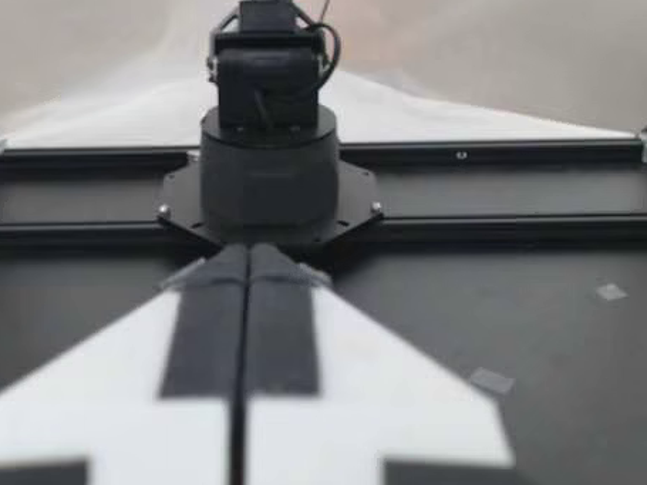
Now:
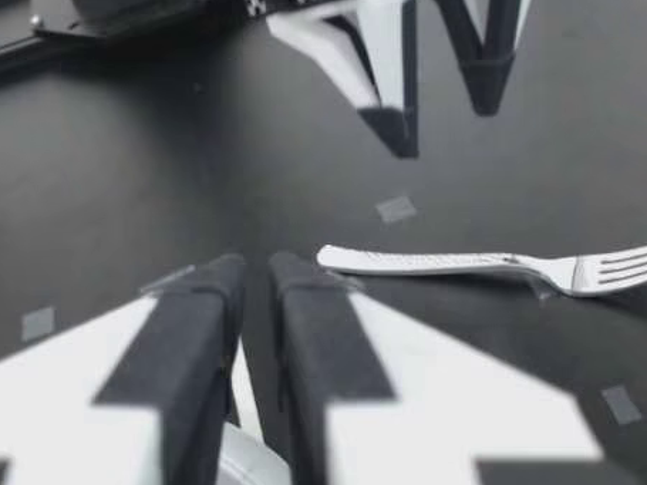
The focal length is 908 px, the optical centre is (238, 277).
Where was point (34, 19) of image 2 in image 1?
[162, 208]
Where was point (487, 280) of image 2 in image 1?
out of view
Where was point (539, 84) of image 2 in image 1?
[627, 433]
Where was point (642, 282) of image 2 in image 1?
out of view
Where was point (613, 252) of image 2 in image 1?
out of view
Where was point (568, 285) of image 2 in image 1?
out of view
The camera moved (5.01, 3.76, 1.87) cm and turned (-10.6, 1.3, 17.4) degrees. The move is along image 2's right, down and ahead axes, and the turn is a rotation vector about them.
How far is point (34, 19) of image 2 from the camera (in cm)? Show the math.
In image 1: (162, 208)
Lens distortion: small
Corrected for the turn = (162, 208) rotated by (10.6, -1.3, -17.4) degrees = (95, 67)
Parallax in x = 95 − 34 = 61 px
Pixels from centre = 95 − 238 = -143 px
Depth = (focal length × move right − pixels from centre × move ahead) ÷ parallax = (908 × 5.01 − (-143) × 1.87) ÷ 61 = (4549.08 − (-267.41)) ÷ 61 = 4816.49 ÷ 61 = 79.0 cm
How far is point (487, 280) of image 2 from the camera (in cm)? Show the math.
In image 1: out of view, so can't triangulate
Estimated depth ≈ 45.5 cm
